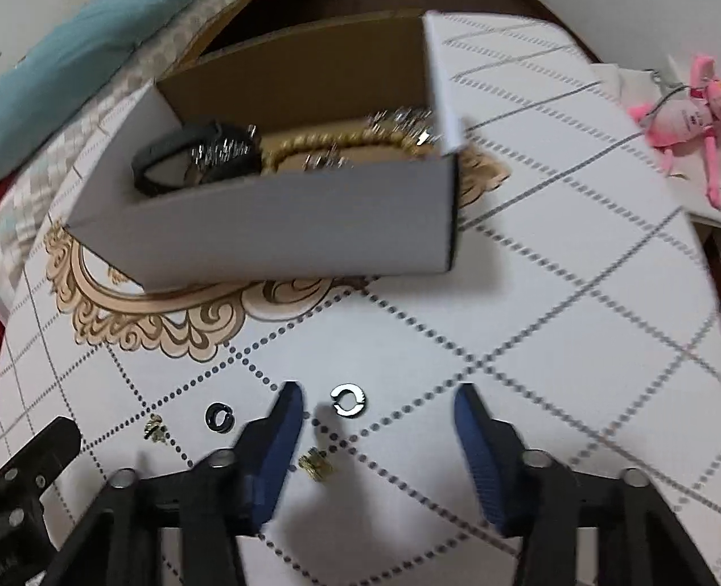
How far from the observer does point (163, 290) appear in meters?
0.180

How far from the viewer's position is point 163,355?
16.3cm

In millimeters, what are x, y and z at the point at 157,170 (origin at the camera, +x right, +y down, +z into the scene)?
(-128, -77, 185)

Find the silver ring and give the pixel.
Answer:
(348, 400)

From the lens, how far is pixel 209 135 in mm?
157

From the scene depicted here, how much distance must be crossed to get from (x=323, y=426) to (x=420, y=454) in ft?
0.133

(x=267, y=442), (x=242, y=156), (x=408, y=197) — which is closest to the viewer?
(x=267, y=442)

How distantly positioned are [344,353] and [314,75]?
0.157 metres

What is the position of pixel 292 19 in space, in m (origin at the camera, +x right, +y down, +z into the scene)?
(-0.362, -1.373, 1.345)

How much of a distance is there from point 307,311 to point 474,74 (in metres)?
0.208

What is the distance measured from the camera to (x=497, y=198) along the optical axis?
0.535ft

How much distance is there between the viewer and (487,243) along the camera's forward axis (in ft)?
0.505

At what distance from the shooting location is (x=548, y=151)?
171 millimetres

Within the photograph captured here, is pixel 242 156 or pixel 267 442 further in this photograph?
pixel 242 156

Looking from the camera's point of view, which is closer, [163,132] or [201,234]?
[201,234]

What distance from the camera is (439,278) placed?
151mm

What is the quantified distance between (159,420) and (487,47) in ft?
1.153

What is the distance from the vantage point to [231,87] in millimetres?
181
